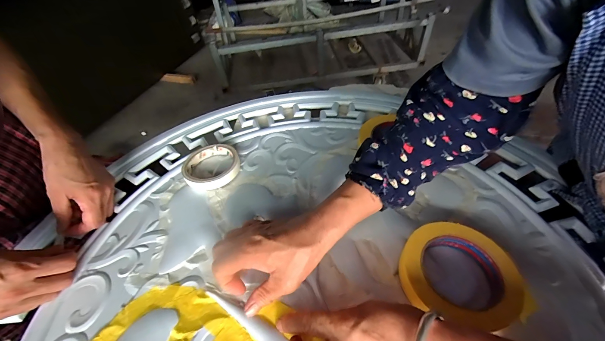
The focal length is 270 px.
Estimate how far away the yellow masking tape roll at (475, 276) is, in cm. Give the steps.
Opposite edges: (401, 250), (535, 304)
Real size ≈ 15.9 cm
Size in the image = √((535 − 401)² + (304 − 250)²) = 144 px
Distance = focal length × real size / size in the image = 270 × 15.9 / 144 = 29.8 cm
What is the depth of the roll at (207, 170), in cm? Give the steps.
Opposite edges: (181, 167), (240, 167)
Real size ≈ 9.7 cm
Size in the image = 240 − 181 = 59 px
Distance = focal length × real size / size in the image = 270 × 9.7 / 59 = 44.4 cm
